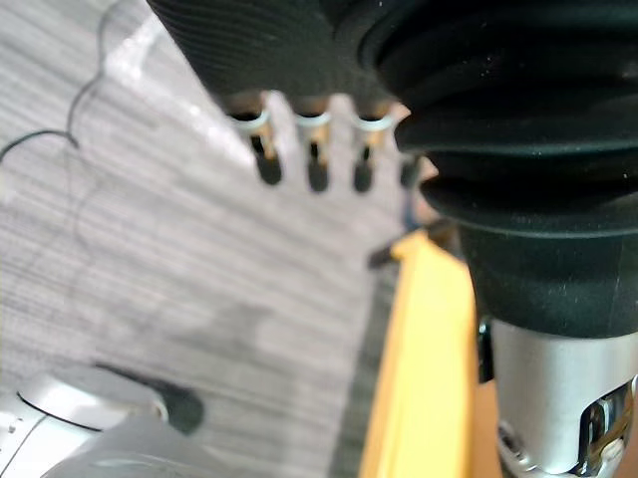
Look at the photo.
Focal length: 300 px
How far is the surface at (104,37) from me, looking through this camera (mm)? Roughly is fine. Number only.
622
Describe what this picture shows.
A wrist camera looks past black and silver robot hardware toward a blurry grey streaked floor, with a yellow-orange surface to the right of centre and a white and grey rounded object at the lower left.
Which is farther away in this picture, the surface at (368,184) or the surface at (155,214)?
surface at (155,214)
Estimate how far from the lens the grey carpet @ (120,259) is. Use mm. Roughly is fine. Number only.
523
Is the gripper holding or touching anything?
No, the gripper doesn't appear to be holding or touching anything.
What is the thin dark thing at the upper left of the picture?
A thin black cable
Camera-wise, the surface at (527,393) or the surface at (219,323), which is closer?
surface at (527,393)
